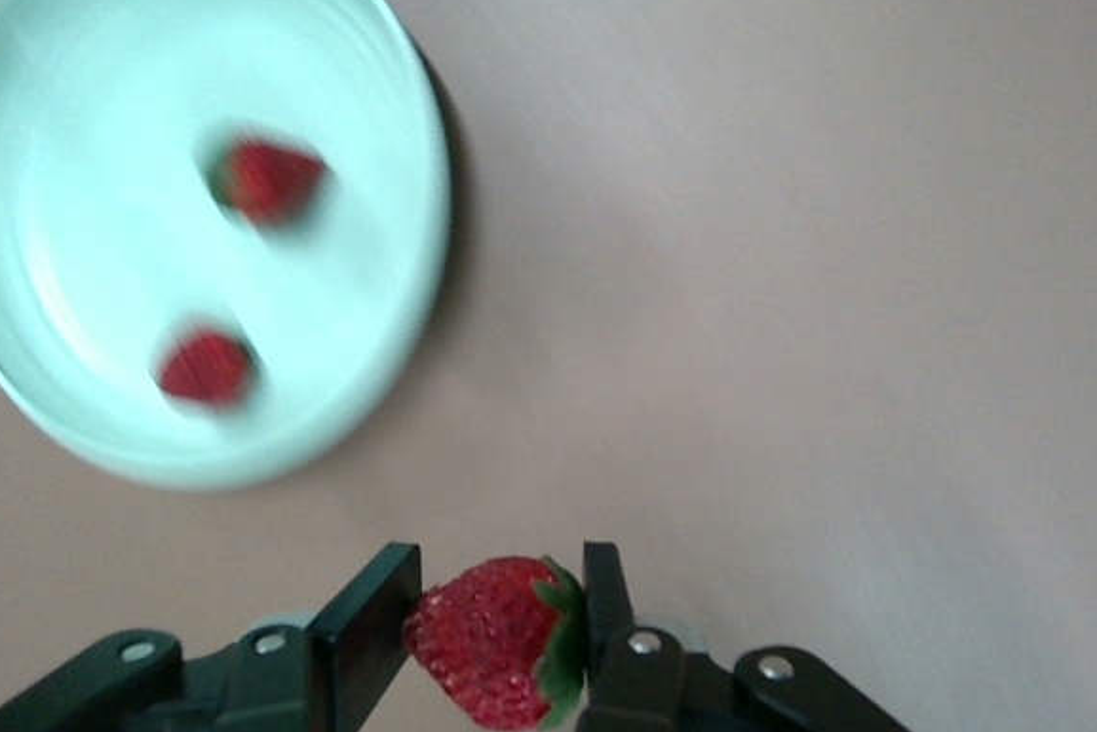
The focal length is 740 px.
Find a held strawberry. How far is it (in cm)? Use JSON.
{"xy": [493, 639], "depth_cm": 13.1}
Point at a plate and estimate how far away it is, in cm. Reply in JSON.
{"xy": [42, 38], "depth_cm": 26.9}
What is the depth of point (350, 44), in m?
0.25
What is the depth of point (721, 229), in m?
0.24
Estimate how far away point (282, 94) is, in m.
0.26
